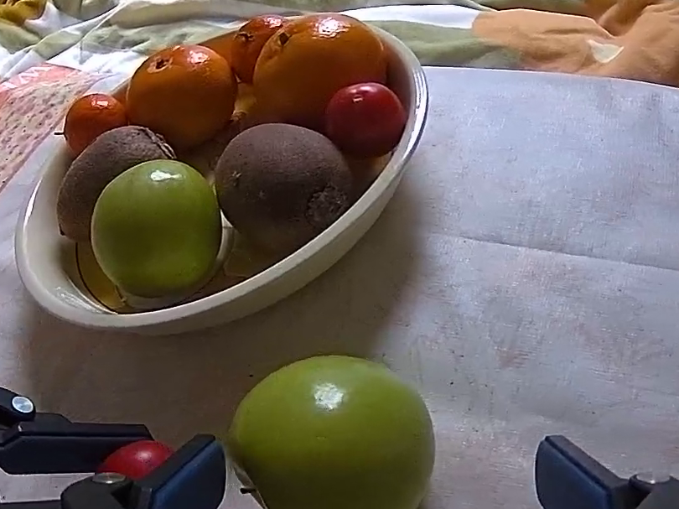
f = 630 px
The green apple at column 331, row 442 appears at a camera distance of 134 mm.
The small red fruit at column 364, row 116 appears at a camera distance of 232 mm.
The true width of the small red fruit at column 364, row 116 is 32 mm.
